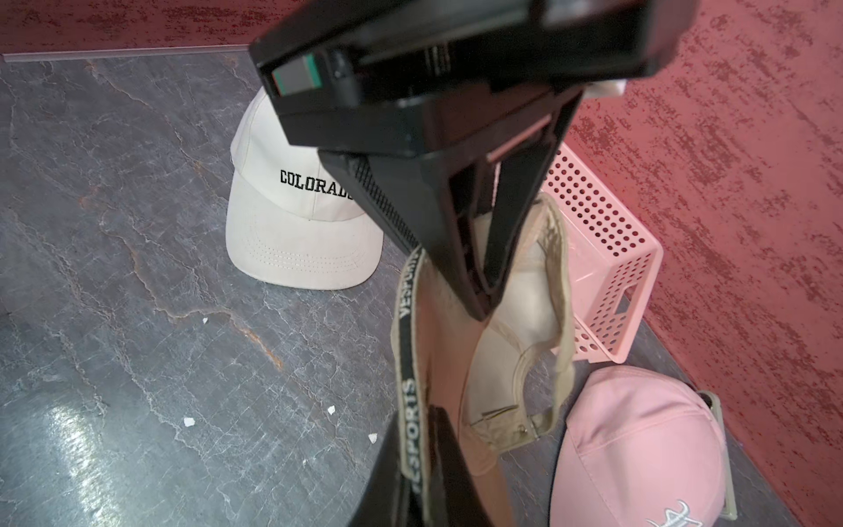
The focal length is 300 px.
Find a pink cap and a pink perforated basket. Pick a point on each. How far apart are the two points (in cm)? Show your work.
Pink cap: at (639, 469), depth: about 30.3 cm
Pink perforated basket: at (616, 251), depth: about 51.6 cm
Offset in the image plane: about 24.4 cm
Depth offset = 51.6 - 30.3 = 21.3 cm
Distance = sqrt(offset in the image plane^2 + depth offset^2) = sqrt(24.4^2 + 21.3^2) = 32.4 cm
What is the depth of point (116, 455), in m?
0.225
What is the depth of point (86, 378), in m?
0.236
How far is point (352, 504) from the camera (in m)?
0.265
